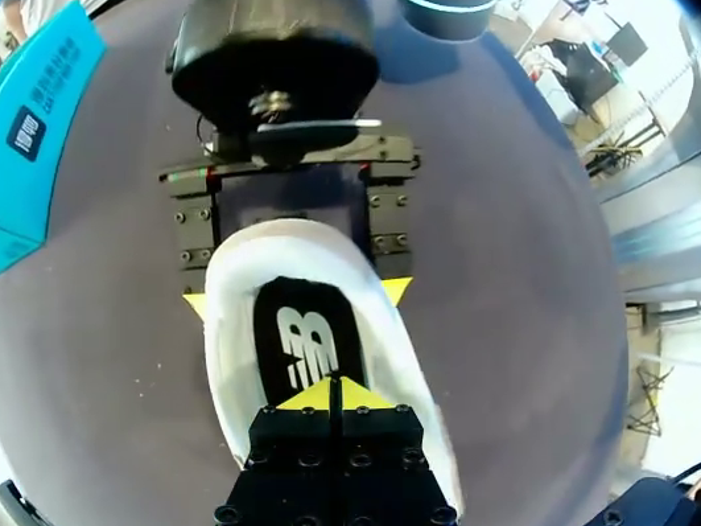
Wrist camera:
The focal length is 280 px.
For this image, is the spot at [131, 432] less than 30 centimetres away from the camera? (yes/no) Yes
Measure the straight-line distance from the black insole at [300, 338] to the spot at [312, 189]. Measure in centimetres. Approximately 11.0 centimetres.
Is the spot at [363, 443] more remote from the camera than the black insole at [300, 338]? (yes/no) No
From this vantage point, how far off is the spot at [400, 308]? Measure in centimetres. Close to 19.1 centimetres.
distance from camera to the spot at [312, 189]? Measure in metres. I'd say 0.200 metres.
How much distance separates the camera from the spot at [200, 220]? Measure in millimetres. The spot at [200, 220] sits about 123 millimetres away.
